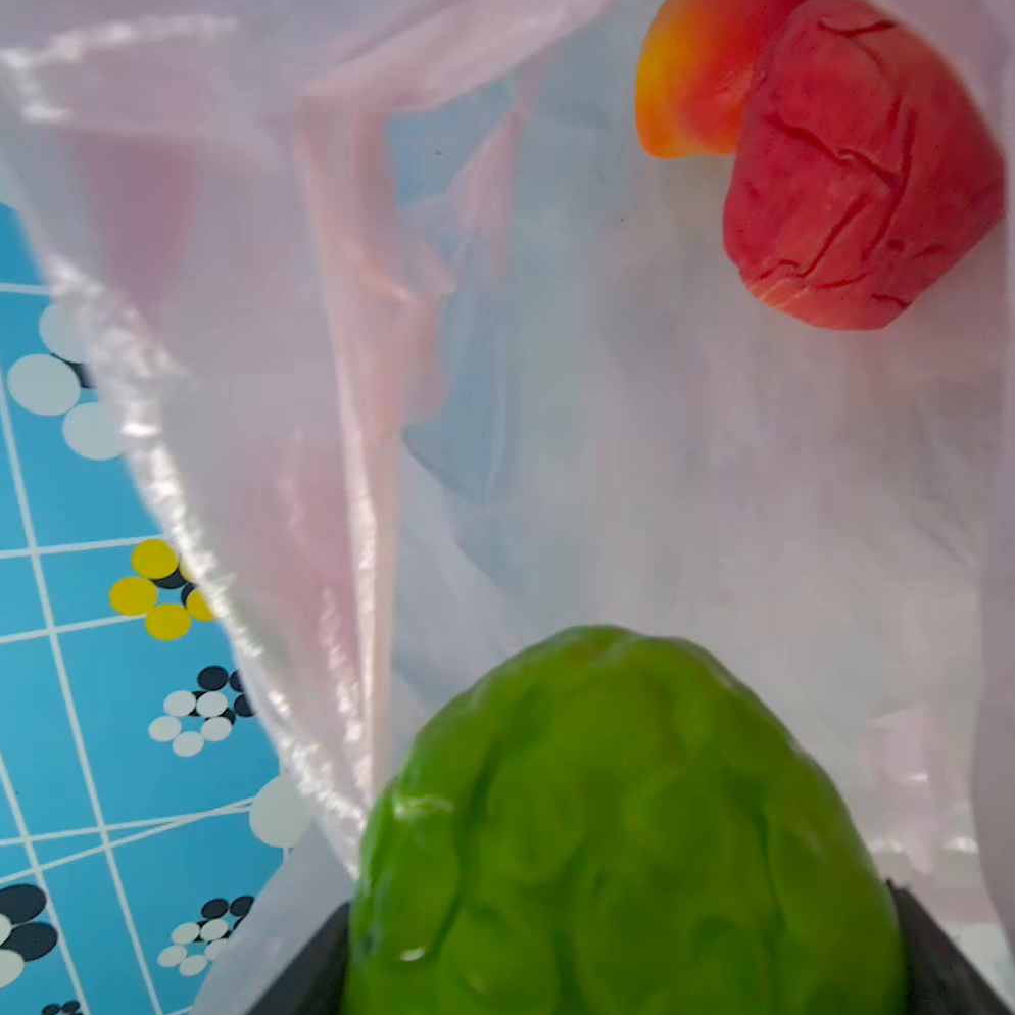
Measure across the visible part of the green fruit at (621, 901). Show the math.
Actual size ≈ 5.9 cm
Edges: (355, 901), (889, 901)
Apparent size = 889 − 355 = 534 px
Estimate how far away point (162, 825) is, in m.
0.554
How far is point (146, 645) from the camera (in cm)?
50.6
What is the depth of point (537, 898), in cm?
7.1
